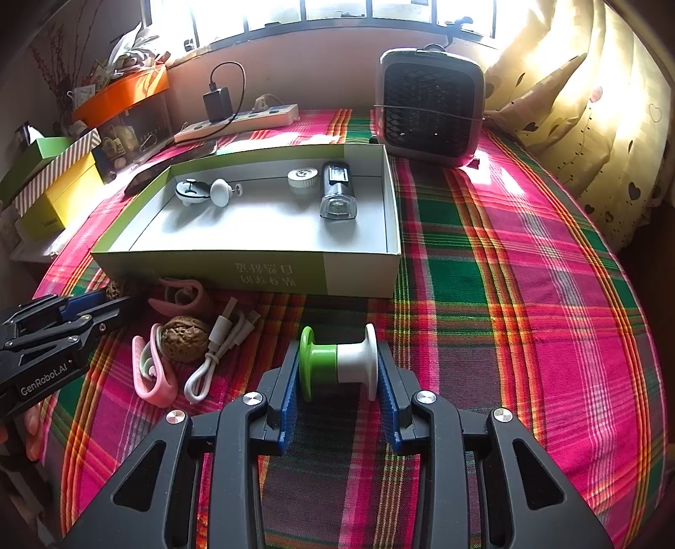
What's the camera depth reading for the surface at (362, 258)? [inches] Use a full sentence.
Measured from the camera, the surface at (362, 258) is 4.9 inches away.
What's the camera depth reading for the surface at (443, 278)? [inches] Use a full sentence.
Measured from the camera, the surface at (443, 278) is 6.1 inches away.
What's the camera depth reading for the surface at (221, 281)? [inches] Use a full sentence.
Measured from the camera, the surface at (221, 281) is 5.8 inches away.
What's the camera depth reading for the surface at (158, 151)? [inches] Use a full sentence.
Measured from the camera, the surface at (158, 151) is 17.3 inches away.
What's the camera depth reading for the surface at (251, 170)? [inches] Use a full sentence.
Measured from the camera, the surface at (251, 170) is 9.4 inches away.
What's the camera depth reading for the surface at (319, 126)? [inches] Use a full sentence.
Measured from the camera, the surface at (319, 126) is 14.5 inches away.
Can you tell how far the surface at (303, 425) is from the camera? [inches] Use a full sentence.
The surface at (303, 425) appears at a camera distance of 4.2 inches.
Can you measure the surface at (303, 425) to the surface at (319, 126)? [inches] Use a full sentence.
Going straight from the surface at (303, 425) to the surface at (319, 126) covers 16.3 inches.
